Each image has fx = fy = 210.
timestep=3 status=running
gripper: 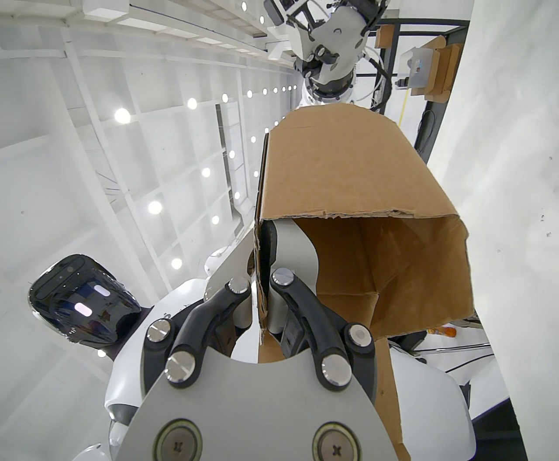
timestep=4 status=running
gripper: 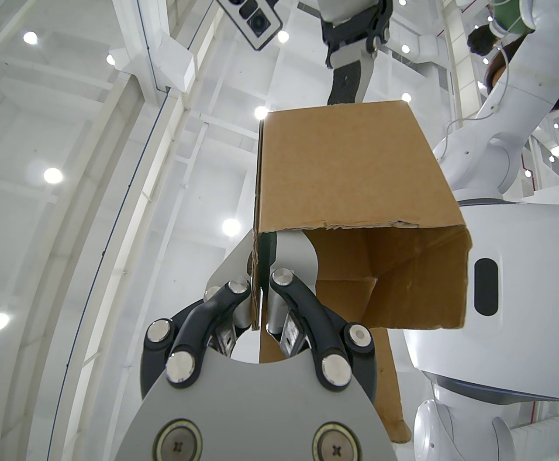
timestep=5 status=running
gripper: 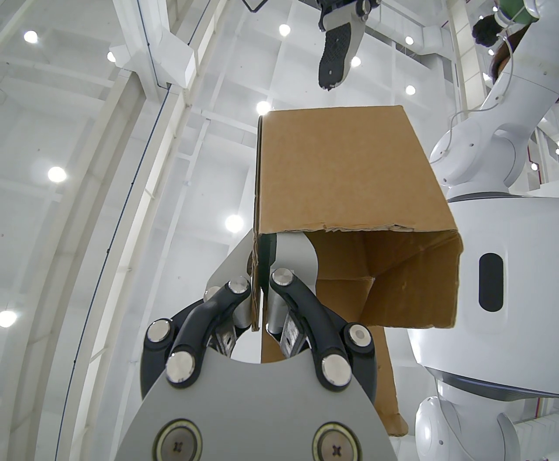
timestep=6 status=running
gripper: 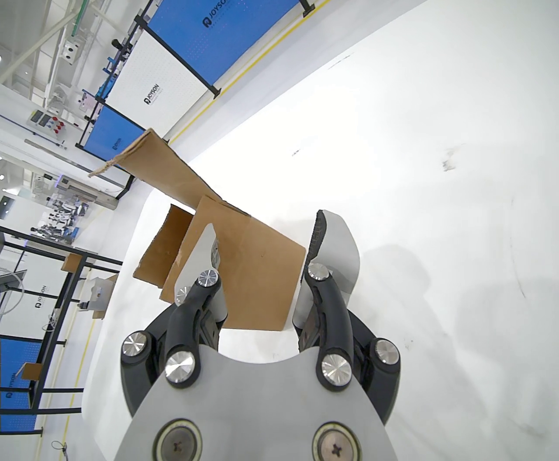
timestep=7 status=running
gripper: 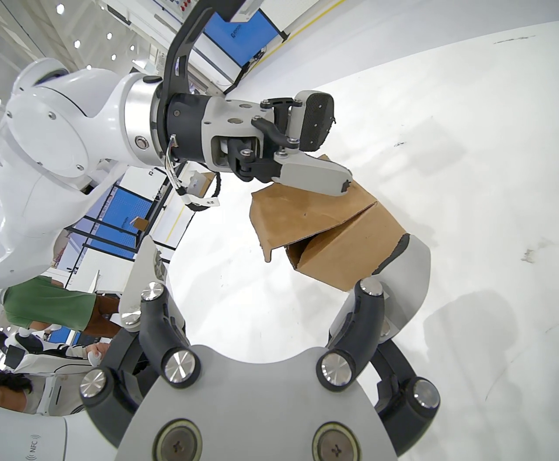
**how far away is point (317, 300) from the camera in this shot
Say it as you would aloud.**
twenty-three centimetres

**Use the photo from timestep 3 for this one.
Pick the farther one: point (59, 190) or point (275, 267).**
point (59, 190)

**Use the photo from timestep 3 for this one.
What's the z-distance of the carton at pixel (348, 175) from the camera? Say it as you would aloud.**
ten centimetres

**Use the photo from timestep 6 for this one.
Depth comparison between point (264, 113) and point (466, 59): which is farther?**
point (264, 113)

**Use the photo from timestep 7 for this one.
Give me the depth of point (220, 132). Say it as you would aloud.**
fifteen centimetres

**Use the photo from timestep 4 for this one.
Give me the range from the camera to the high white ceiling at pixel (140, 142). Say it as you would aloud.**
three hundred forty centimetres

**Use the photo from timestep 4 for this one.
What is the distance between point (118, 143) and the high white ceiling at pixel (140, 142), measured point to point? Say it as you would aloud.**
thirty-two centimetres

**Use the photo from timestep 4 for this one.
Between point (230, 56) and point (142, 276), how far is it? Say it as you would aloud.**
four hundred ten centimetres

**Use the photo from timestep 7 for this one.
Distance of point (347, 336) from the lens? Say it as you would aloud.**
six centimetres

